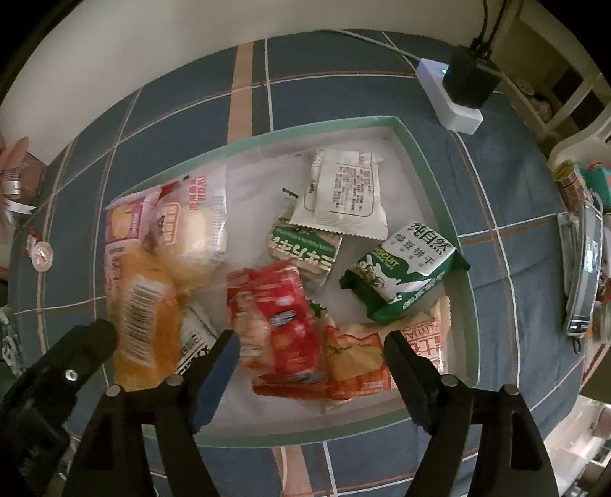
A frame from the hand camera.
Query: Say the depth of the orange packet seen at (147, 317).
Result: 128 mm
Query: Estimate the camera's range to the shallow green-rimmed white box seen at (409, 191).
Result: 179 mm
Query: Can you measure the orange packet seen at (147, 317) to the shallow green-rimmed white box seen at (409, 191)?
Result: 223 mm
Query: Okay, the spot at (277, 127) versus the spot at (442, 334): which one's closer to the camera?
Result: the spot at (442, 334)
